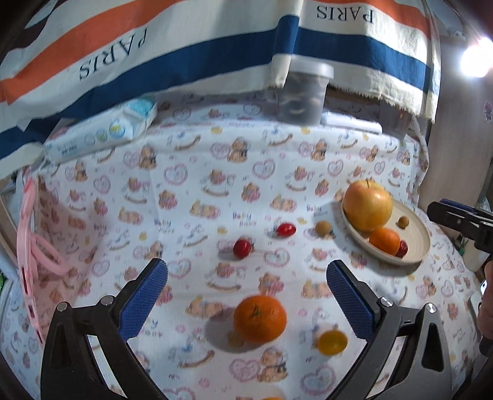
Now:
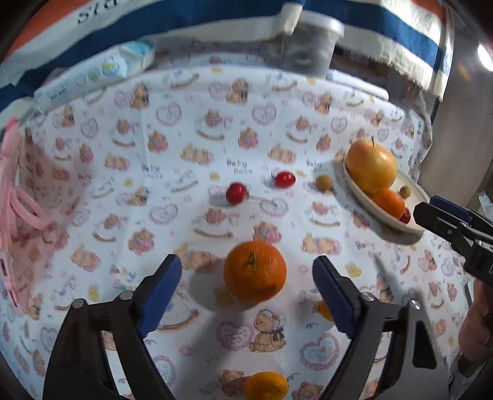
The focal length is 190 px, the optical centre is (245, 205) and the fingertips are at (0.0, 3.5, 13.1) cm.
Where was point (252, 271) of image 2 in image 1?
[257, 321]
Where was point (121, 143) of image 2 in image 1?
[133, 200]
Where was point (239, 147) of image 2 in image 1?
[243, 201]
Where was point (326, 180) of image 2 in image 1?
[325, 226]
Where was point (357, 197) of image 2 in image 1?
[354, 239]
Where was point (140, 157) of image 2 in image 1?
[153, 212]
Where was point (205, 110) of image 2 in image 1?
[209, 170]
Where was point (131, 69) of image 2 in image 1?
[136, 131]
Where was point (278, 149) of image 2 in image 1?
[279, 199]
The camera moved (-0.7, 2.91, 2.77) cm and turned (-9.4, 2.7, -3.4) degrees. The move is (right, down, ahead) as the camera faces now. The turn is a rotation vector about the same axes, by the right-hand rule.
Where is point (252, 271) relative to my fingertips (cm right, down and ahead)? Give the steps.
Match in image 1: (257, 321)
Lens distortion: too large to triangulate
Estimated depth ≈ 12.7 cm
Right of the camera ≈ 0.5 cm
Down from the camera ≈ 4.6 cm
Offset = (right, down, depth) - fingertips = (0.5, 4.6, 12.7) - (0.0, 3.5, 13.1) = (0.5, 1.1, -0.4) cm
Between the fingers? maybe
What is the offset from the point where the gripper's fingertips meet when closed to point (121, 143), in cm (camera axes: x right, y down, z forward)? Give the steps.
Match in image 1: (133, 200)
Lens distortion: too large to triangulate
Estimated depth ≈ 22.4 cm
Right of the camera ≈ -18.2 cm
Down from the camera ≈ -9.1 cm
Offset = (right, down, depth) - fingertips = (-18.2, -9.1, 22.4) - (0.0, 3.5, 13.1) = (-18.2, -12.6, 9.3) cm
Between the fingers? no
